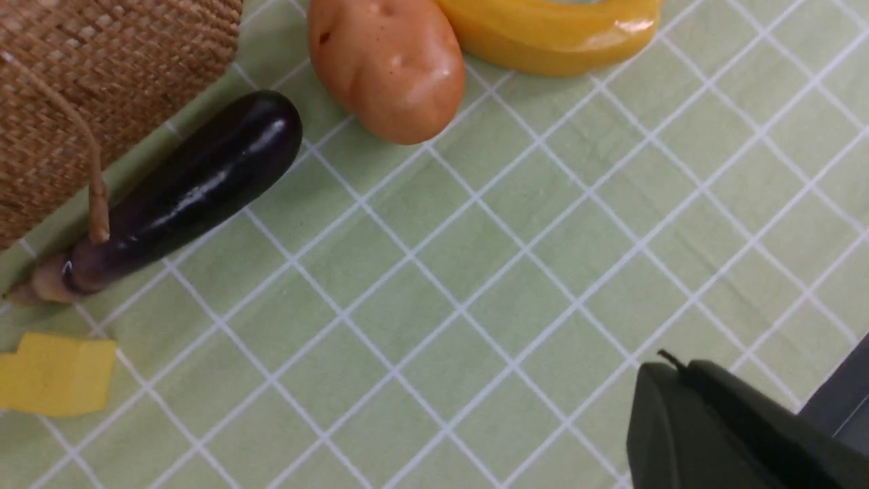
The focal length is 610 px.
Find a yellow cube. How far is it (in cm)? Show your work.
Pixel: (54, 373)
Endpoints: (52, 416), (59, 335)
Size in pixels = sqrt((59 - 52)^2 + (416 - 335)^2) = 81 px
Actual size: about 3.6 cm
Distance from the camera = focal length * actual size / size in pixels = 610 * 3.6 / 81 = 27.1 cm
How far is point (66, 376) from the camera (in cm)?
27.9
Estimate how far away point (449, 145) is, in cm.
33.5
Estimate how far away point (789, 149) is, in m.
0.347
